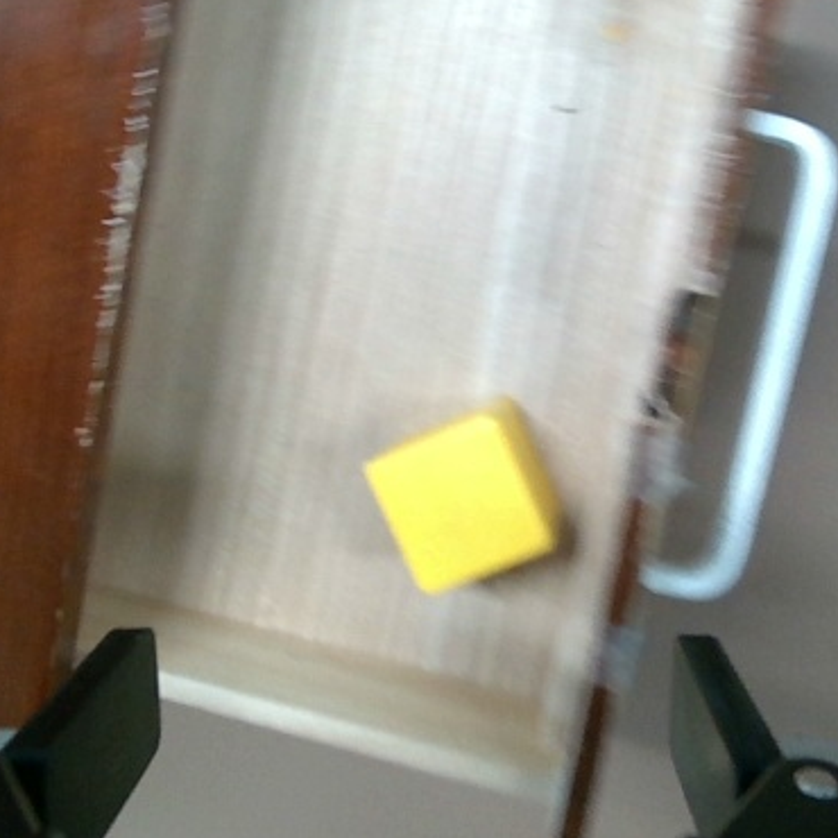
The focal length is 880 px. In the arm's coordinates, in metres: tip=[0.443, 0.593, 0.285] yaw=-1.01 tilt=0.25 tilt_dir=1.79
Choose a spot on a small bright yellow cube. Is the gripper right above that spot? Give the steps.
Small bright yellow cube: pixel (463, 492)
Going straight down, the gripper lands at: (551, 487)
Error right in the image ≈ -0.028 m
Error up in the image ≈ 0.000 m
Image right, in the arm's axes = (cos(yaw), sin(yaw)) = (cos(-1.01), sin(-1.01)) = (0.532, -0.847)
Image up, in the arm's axes = (-sin(yaw), cos(yaw)) = (0.847, 0.532)
Move = error right * image right + error up * image up = -0.028 * (0.532, -0.847) + 0.000 * (0.847, 0.532) = (-0.015, 0.024) m
New position = tip + move = (0.443, 0.593) + (-0.015, 0.024) = (0.428, 0.617) m
Length of the move = sqrt((-0.015)^2 + 0.024^2) = 0.028 m
Lined up (within 0.02 m)? 0.028 >= 0.02, so no
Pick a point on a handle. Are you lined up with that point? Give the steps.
Handle: pixel (705, 578)
Going straight down, the gripper lands at: (551, 487)
Error right in the image ≈ 0.055 m
Error up in the image ≈ -0.035 m
Image right, in the arm's axes = (cos(yaw), sin(yaw)) = (cos(-1.01), sin(-1.01)) = (0.532, -0.847)
Image up, in the arm's axes = (-sin(yaw), cos(yaw)) = (0.847, 0.532)
Move = error right * image right + error up * image up = 0.055 * (0.532, -0.847) + (-0.035) * (0.847, 0.532) = (0.000, -0.065) m
New position = tip + move = (0.443, 0.593) + (0.000, -0.065) = (0.443, 0.528) m
Length of the move = sqrt(0.000^2 + (-0.065)^2) = 0.065 m
Lined up (within 0.02 m)? 0.065 >= 0.02, so no
